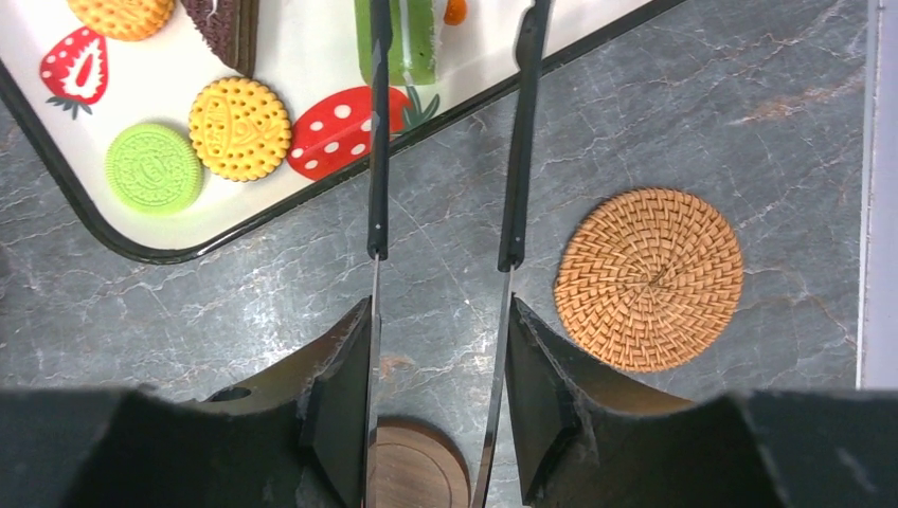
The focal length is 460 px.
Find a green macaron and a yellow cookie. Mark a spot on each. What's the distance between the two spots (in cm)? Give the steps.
Green macaron: pixel (154, 168), depth ≈ 22.0 cm
Yellow cookie: pixel (238, 113), depth ≈ 21.9 cm
Difference across the image ≈ 4.9 cm
Depth difference = 22.0 - 21.9 = 0.1 cm
Straight-line distance = √(difference across the image² + depth difference²) = √(4.9² + 0.1²) = 4.9 cm
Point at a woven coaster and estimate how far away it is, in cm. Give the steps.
Location: (649, 272)
Edges: (577, 230), (723, 328)
Apparent size = √((723 - 577)² + (328 - 230)²) = 176 px
Physical size ≈ 9.6 cm
Depth = focal length × physical size / apparent size = 460 × 9.6 / 176 = 25.1 cm
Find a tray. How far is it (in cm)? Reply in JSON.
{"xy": [160, 69], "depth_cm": 22.1}
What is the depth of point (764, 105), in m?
0.231
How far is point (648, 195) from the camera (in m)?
0.232
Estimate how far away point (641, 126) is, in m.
0.232
